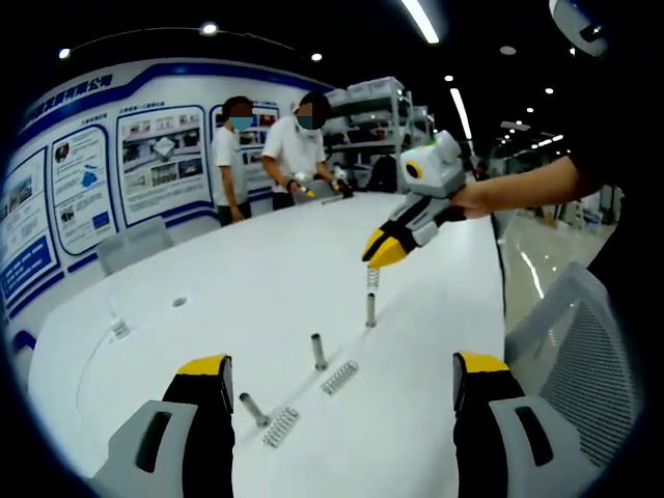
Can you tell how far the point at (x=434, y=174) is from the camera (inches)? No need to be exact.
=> about 9 in
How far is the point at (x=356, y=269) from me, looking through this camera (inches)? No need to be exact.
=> about 21 in
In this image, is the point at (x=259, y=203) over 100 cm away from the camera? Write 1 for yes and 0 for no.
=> 1
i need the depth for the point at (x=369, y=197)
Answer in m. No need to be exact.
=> about 1.56 m
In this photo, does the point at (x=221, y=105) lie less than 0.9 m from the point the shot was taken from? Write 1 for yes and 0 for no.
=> 0
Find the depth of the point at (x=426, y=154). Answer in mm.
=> about 234 mm
